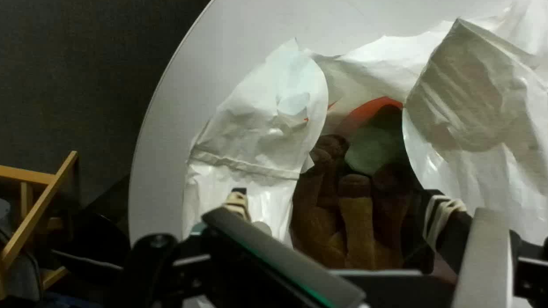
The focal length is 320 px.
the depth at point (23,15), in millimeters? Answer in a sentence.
Point (23,15) appears at a camera distance of 1477 millimeters.
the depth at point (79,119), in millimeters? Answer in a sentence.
Point (79,119) appears at a camera distance of 1641 millimeters.
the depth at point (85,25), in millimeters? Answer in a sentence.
Point (85,25) appears at a camera distance of 1446 millimeters.
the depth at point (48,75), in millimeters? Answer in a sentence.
Point (48,75) appears at a camera distance of 1571 millimeters.
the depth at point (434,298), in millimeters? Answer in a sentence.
Point (434,298) appears at a camera distance of 83 millimeters.
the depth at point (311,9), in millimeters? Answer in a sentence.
Point (311,9) appears at a camera distance of 280 millimeters.
